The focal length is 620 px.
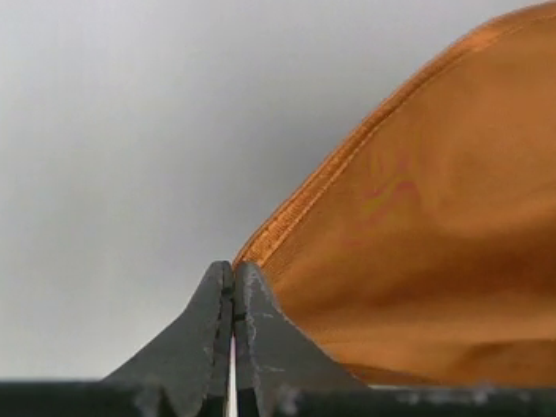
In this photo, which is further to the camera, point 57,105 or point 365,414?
point 57,105

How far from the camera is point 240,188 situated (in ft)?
1.458

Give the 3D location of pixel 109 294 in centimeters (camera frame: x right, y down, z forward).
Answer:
(-10.9, 5.5, 39.2)

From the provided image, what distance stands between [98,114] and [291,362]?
380 mm

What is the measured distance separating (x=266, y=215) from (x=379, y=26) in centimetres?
20.8

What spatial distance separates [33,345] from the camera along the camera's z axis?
0.369 metres

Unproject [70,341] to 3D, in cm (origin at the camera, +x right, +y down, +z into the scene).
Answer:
(-12.9, 8.3, 37.6)

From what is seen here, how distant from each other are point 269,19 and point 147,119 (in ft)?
0.454

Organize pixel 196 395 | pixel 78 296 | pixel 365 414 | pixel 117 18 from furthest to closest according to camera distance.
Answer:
pixel 117 18 > pixel 78 296 > pixel 196 395 > pixel 365 414

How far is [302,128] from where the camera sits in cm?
47.6

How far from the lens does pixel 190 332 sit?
9.9 cm

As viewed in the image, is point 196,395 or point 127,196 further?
point 127,196

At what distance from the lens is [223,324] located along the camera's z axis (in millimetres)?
103

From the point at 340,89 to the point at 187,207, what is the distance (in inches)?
6.44

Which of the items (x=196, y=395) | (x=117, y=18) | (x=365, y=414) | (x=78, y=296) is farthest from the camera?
(x=117, y=18)

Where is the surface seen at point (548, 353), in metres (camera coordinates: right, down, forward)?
(0.172, 0.092, 0.403)

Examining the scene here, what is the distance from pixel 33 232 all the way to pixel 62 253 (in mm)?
23

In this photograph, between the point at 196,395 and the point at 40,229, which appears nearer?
the point at 196,395

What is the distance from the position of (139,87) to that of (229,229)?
126mm

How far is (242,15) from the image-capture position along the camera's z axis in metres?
0.496

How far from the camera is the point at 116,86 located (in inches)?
17.50

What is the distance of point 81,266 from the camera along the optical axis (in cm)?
39.4

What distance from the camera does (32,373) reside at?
1.192 ft
